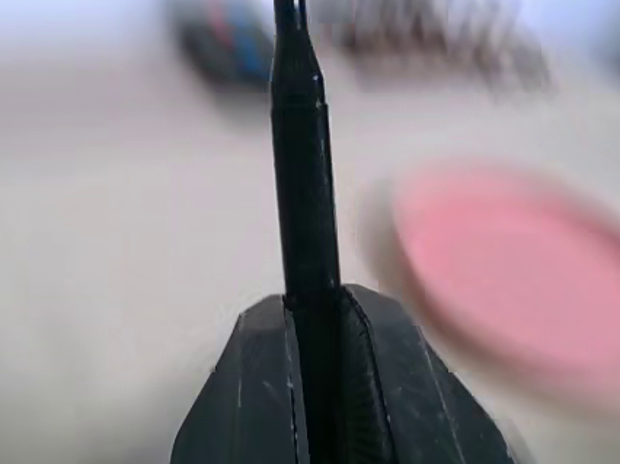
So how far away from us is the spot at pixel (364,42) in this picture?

The spot at pixel (364,42) sits about 0.683 metres away.

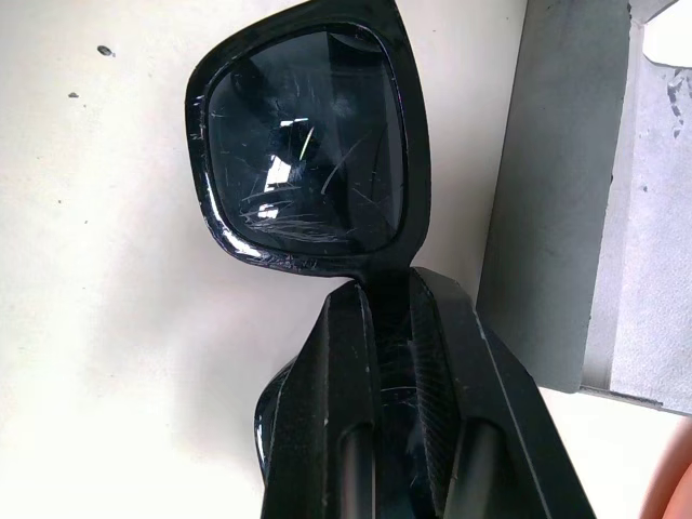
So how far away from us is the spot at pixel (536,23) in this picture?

The spot at pixel (536,23) sits about 0.156 metres away.

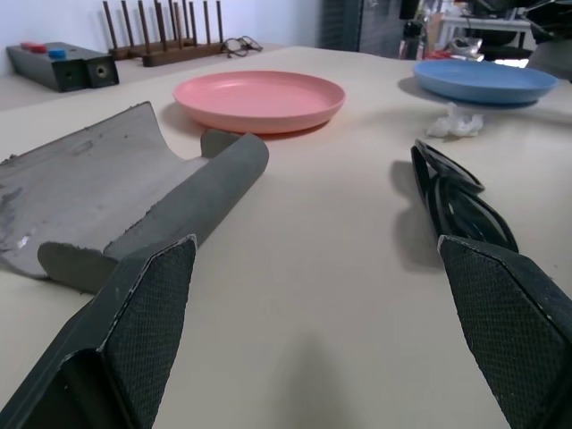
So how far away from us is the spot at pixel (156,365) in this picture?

The spot at pixel (156,365) sits about 0.074 metres away.

